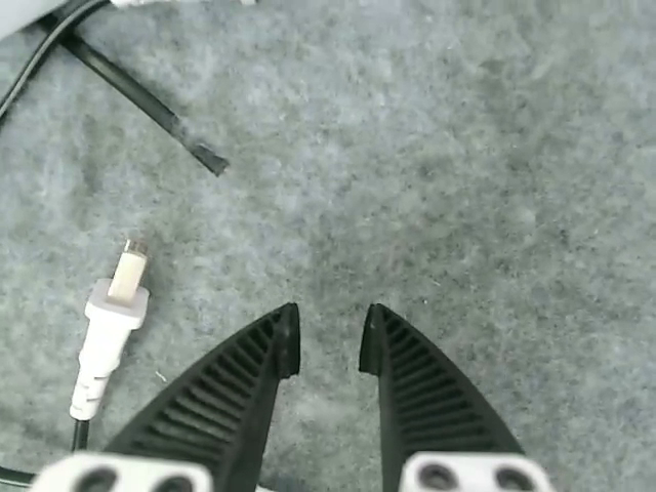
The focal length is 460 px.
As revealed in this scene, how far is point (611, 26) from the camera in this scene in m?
0.141

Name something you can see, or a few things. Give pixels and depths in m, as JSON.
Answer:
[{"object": "loose plug", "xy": [110, 306], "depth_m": 0.124}]

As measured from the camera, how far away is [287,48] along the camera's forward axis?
0.452ft

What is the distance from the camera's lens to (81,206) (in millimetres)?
139

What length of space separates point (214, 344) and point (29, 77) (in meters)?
0.095

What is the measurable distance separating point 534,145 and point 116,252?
0.432ft

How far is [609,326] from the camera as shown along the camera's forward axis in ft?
0.485

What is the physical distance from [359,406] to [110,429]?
0.078 m

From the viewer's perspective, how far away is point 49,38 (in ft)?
0.428

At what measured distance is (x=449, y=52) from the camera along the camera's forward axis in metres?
0.140

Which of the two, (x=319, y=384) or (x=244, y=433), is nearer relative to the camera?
(x=244, y=433)

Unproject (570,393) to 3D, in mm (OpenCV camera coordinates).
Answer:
(74, 47, 149)

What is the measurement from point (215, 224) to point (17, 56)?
7.5 cm

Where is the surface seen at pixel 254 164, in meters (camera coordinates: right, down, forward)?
(-0.025, -0.025, 0.140)

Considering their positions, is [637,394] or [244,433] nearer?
[244,433]

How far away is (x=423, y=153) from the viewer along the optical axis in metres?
0.142

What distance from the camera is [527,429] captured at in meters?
0.149
